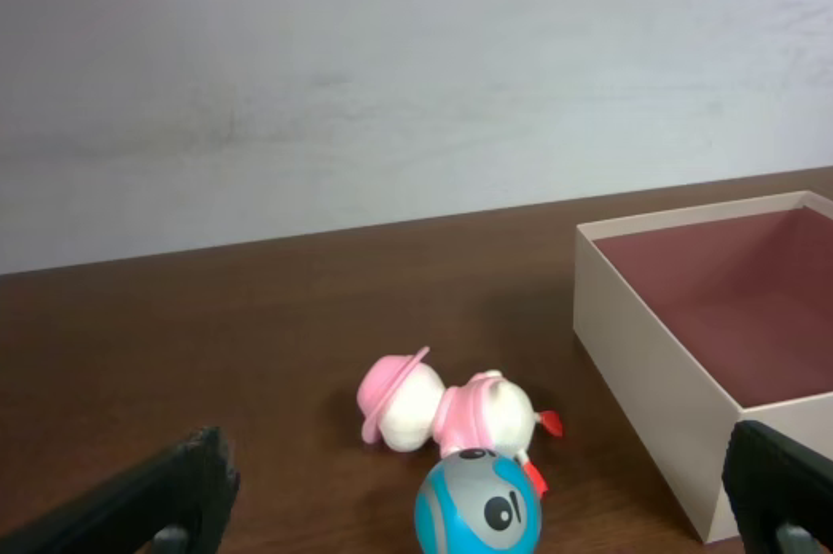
Is the straight-line distance from the robot's fingertips to the blue-and-grey ball toy located at (477, 500) more than 4.3 inches? yes
Horizontal direction for moving the box located at (771, 314) to the blue-and-grey ball toy located at (477, 500)? (left/right) left
With respect to the pink toy located at (477, 416), is the box located at (771, 314) on the right or the left as seen in the photo? right
